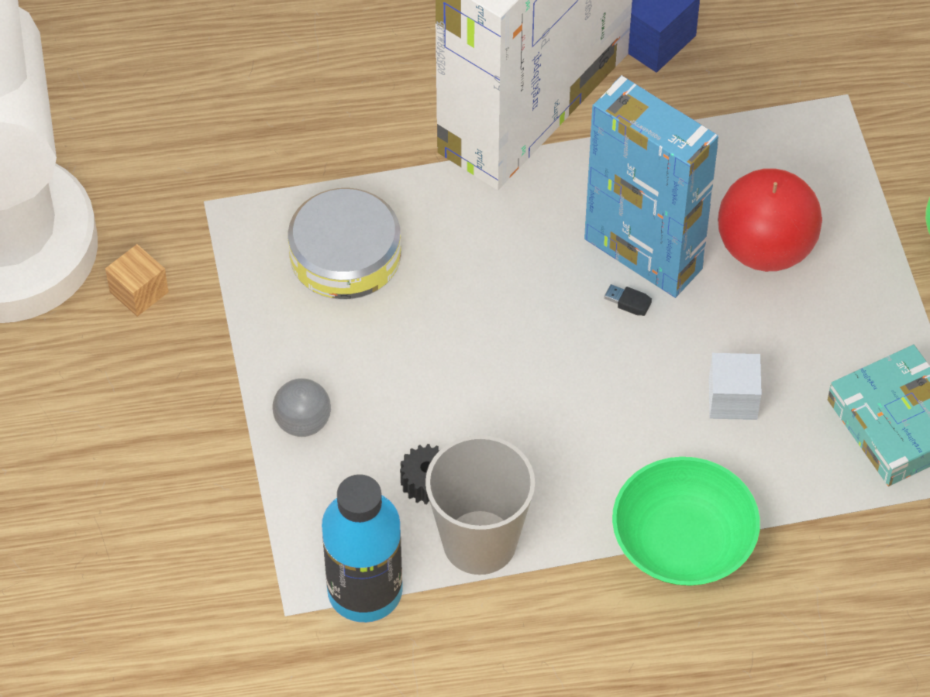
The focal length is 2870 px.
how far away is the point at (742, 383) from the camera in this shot 2.09 meters
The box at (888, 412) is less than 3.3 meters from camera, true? Yes
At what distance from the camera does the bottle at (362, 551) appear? 1.94 meters
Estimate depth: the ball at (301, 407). 2.07 meters
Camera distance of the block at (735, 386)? 2.09 meters
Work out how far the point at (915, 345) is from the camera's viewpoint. 2.15 meters
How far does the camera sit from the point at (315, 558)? 2.05 meters
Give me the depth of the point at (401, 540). 2.06 meters
